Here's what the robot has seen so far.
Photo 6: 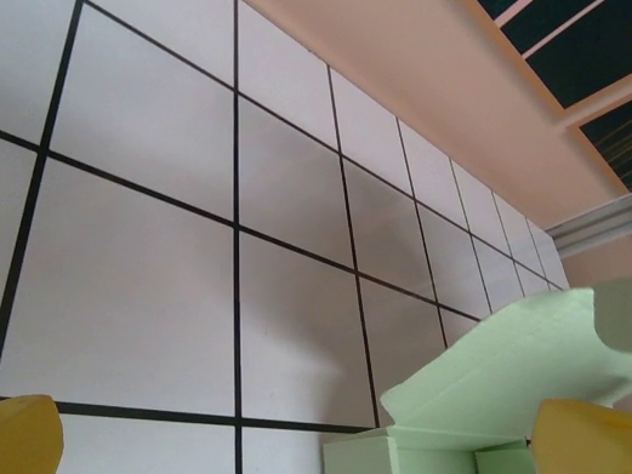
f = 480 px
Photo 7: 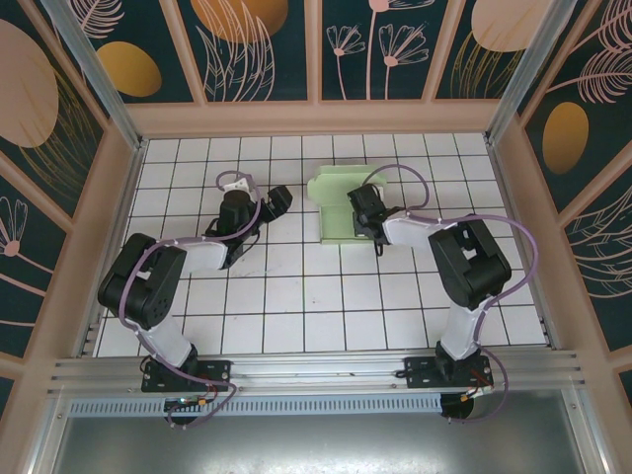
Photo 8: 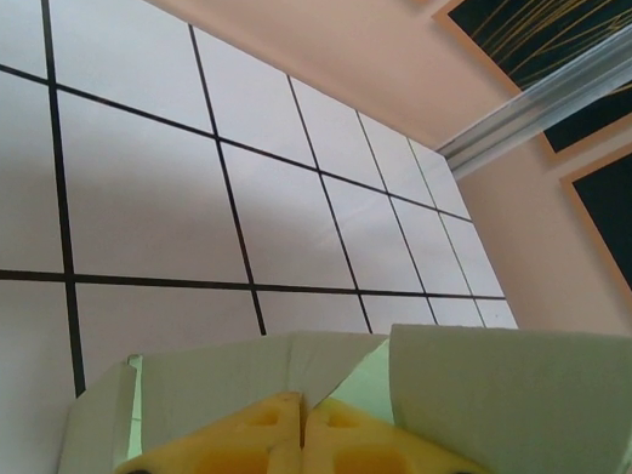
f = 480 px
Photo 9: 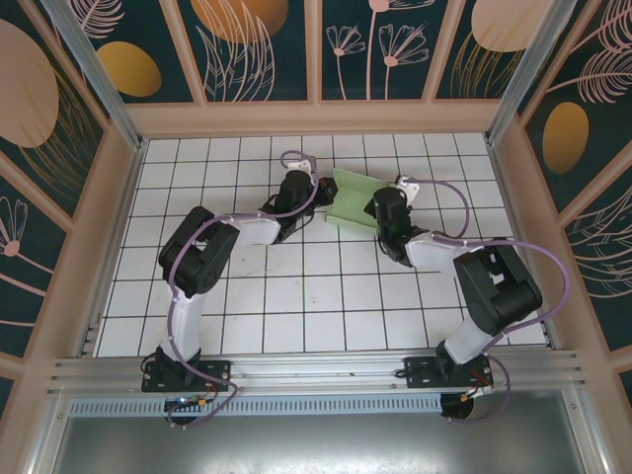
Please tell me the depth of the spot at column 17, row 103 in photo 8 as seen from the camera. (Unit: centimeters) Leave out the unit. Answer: 20.4
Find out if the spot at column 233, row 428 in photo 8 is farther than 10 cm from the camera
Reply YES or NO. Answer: NO
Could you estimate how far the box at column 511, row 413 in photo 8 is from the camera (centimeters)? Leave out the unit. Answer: 6.2
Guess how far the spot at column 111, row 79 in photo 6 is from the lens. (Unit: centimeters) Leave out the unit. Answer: 23.3
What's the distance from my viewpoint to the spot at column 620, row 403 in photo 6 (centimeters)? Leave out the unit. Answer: 66.0
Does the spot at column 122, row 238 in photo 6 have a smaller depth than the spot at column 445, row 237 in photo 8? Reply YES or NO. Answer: YES
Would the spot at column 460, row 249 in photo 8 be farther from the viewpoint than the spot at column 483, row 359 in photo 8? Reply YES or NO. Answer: YES
